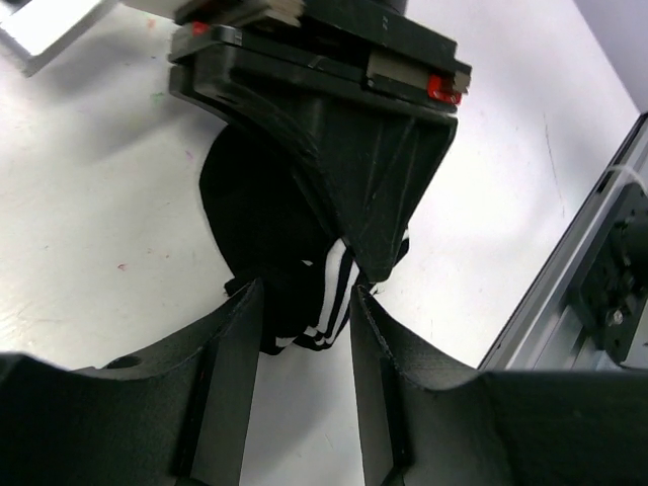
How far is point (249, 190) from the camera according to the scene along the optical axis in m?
0.182

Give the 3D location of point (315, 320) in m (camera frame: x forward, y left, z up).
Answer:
(0.169, 0.003, -0.032)

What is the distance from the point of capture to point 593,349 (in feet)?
0.981

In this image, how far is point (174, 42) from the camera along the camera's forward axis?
0.468ft

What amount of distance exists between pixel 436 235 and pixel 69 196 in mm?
195

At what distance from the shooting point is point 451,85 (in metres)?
0.147

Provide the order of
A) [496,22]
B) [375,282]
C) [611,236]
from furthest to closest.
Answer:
1. [496,22]
2. [611,236]
3. [375,282]

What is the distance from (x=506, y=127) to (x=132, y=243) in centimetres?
29.7

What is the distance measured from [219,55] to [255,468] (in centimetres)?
15.2

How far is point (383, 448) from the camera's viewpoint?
0.066 metres

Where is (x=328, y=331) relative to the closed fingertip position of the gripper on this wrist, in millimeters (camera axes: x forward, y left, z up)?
(25, -9, -20)

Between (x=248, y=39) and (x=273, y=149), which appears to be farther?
(x=273, y=149)

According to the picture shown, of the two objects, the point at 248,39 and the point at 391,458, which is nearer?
the point at 391,458

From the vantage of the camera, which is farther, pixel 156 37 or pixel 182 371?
pixel 156 37

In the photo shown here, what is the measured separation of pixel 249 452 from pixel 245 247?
85 mm

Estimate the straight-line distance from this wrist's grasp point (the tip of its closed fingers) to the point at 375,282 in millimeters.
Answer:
48

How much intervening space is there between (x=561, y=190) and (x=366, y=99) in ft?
0.930

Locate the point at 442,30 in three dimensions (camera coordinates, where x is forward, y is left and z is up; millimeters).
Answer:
(311, -95, 170)

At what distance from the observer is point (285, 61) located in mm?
114

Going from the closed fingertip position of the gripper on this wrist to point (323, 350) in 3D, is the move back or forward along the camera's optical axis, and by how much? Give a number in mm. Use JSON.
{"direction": "forward", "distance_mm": 39}

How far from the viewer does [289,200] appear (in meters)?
0.186

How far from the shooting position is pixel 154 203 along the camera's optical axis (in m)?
0.167

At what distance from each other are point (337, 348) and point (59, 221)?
13.0cm

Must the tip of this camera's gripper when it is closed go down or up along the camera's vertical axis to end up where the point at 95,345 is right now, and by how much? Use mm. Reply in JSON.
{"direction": "down", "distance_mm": 19}

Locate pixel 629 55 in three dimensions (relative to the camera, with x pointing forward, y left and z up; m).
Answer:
(0.492, -0.384, 0.239)

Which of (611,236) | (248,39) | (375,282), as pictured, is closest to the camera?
(248,39)

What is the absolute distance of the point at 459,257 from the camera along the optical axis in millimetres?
252
